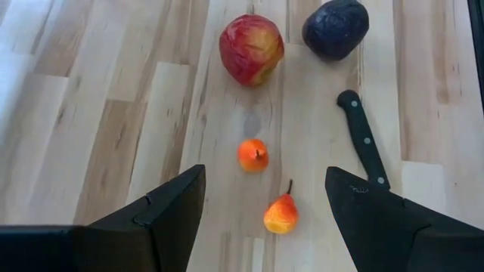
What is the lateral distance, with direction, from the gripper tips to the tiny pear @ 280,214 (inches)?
It's 0.8 inches to the right.
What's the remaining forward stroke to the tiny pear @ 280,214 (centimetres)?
7.6 centimetres from the fingertips.
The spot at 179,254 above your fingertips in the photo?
No.
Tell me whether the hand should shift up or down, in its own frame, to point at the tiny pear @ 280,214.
Go down.
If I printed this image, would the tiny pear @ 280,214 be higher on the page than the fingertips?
No.
